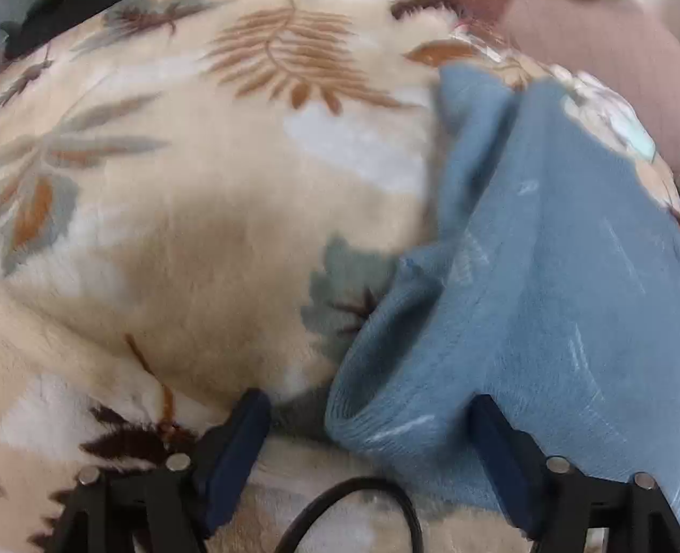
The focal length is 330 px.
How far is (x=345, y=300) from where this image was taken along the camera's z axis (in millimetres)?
121

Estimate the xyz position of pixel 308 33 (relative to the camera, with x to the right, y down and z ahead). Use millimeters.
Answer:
(-28, -186, 200)

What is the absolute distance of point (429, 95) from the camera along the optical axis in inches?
7.57

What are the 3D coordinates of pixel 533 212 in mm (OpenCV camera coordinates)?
(88, -32, 131)

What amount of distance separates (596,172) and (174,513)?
0.990 feet

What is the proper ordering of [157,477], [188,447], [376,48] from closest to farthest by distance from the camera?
[157,477] < [188,447] < [376,48]

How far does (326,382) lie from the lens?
108 mm

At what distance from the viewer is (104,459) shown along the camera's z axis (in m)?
0.077

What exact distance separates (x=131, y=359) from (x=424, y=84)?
0.757ft

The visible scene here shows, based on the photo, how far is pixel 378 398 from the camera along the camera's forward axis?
0.088m

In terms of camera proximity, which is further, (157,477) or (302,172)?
(302,172)

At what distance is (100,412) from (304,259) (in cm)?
9.4

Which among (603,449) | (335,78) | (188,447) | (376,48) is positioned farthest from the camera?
(376,48)

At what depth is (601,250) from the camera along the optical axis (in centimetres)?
15.5

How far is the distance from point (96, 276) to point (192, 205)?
0.049 meters

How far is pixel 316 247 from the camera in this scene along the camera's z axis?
5.02 inches

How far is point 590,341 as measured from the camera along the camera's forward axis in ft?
0.417

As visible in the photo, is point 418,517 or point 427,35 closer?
point 418,517

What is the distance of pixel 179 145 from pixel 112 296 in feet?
0.255

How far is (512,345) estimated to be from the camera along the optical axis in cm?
11.8

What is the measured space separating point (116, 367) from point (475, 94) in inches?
8.91

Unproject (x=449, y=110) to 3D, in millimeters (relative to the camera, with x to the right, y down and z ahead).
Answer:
(63, -102, 173)

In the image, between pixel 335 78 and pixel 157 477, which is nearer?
pixel 157 477
